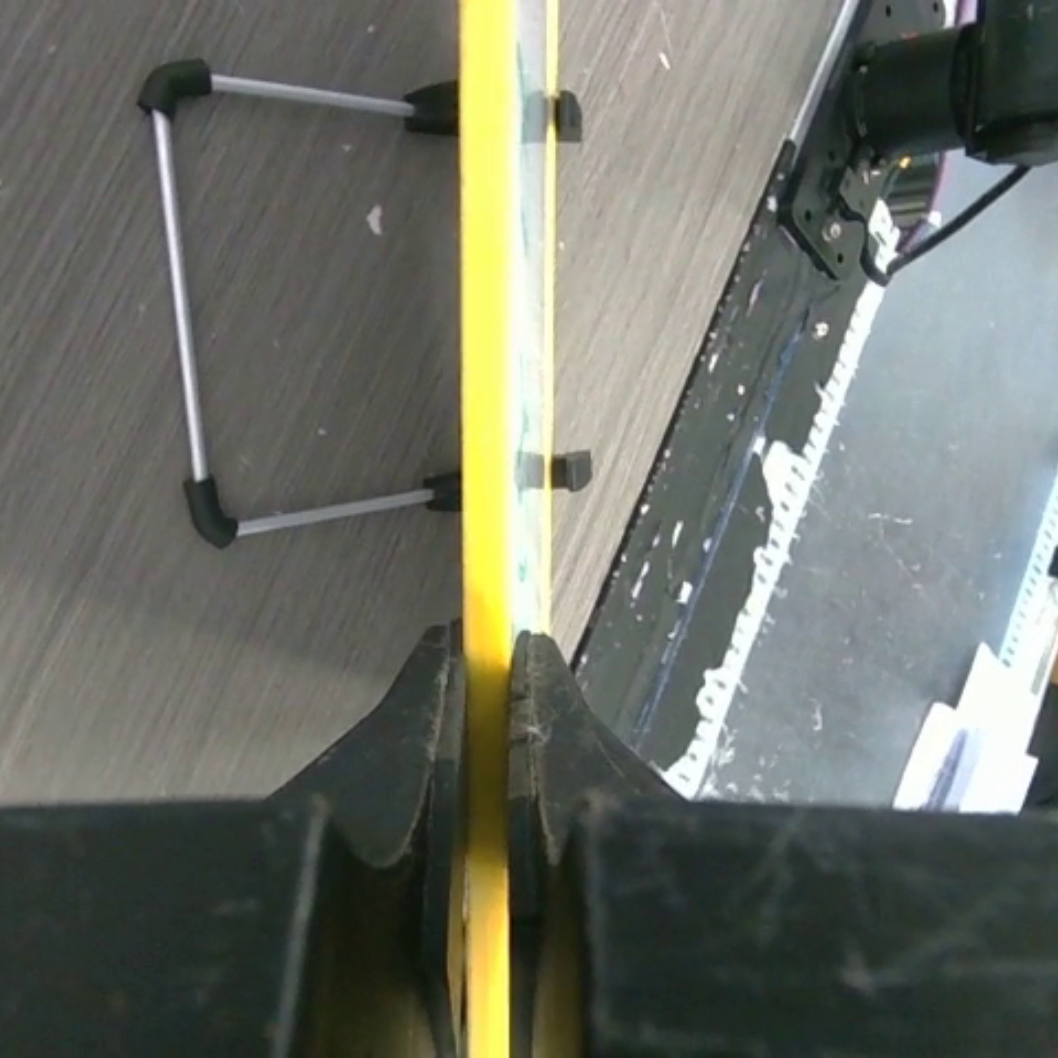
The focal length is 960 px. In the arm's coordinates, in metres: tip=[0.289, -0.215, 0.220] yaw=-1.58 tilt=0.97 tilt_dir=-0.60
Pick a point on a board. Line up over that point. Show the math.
Board: pixel (514, 347)
Where the gripper would land: (93, 531)
Offset right in the image ≈ -0.011 m (measured parallel to the ground, though from here the point appears right of the landing spot)
Offset up in the image ≈ 0.045 m
Image right, in the arm's axes = (cos(yaw), sin(yaw)) = (cos(-1.58), sin(-1.58)) = (-0.009, -1.000)
Image up, in the arm's axes = (-sin(yaw), cos(yaw)) = (1.000, -0.009)
Move = offset right × image right + offset up × image up = -0.011 × (-0.009, -1.000) + 0.045 × (1.000, -0.009) = (0.045, 0.011) m
Target = tip + move = (0.289, -0.215) + (0.045, 0.011) = (0.334, -0.204) m
Distance to move = √(0.045² + 0.011²) = 0.046 m
Lined up to begin with (within 0.02 m)? 0.046 ≥ 0.02, so no
